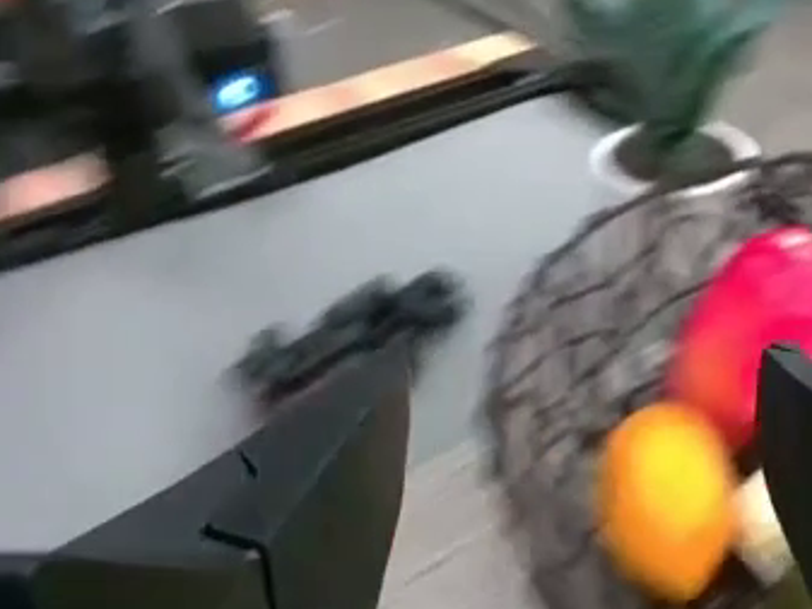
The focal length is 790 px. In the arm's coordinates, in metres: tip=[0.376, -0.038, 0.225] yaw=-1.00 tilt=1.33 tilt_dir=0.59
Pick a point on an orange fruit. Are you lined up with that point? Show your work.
Orange fruit: pixel (668, 504)
Going straight down, the gripper lands: below the image
Offset right in the image ≈ 0.027 m
Offset up in the image ≈ 0.111 m
Image right, in the arm's axes = (cos(yaw), sin(yaw)) = (cos(-1.00), sin(-1.00)) = (0.540, -0.841)
Image up, in the arm's axes = (-sin(yaw), cos(yaw)) = (0.841, 0.540)
Move = offset right × image right + offset up × image up = 0.027 × (0.540, -0.841) + 0.111 × (0.841, 0.540) = (0.108, 0.037) m
New position = tip + move = (0.376, -0.038) + (0.108, 0.037) = (0.484, -0.001) m
Length of the move = √(0.108² + 0.037²) = 0.114 m
Lined up (within 0.02 m)? 0.114 ≥ 0.02, so no
